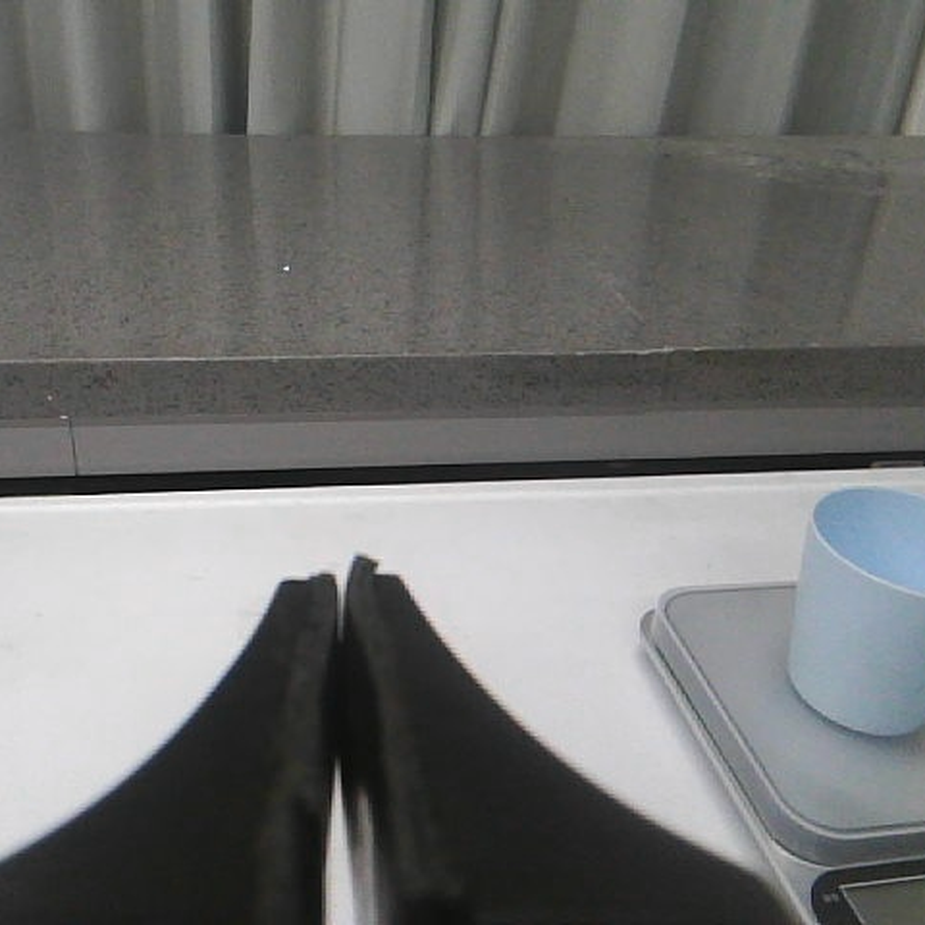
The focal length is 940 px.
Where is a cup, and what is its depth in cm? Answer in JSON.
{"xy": [870, 660], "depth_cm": 37.6}
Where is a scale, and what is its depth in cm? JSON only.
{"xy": [848, 810], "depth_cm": 36.7}
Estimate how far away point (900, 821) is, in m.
0.363
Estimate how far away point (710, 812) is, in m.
0.406
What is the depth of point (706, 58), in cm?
117.1
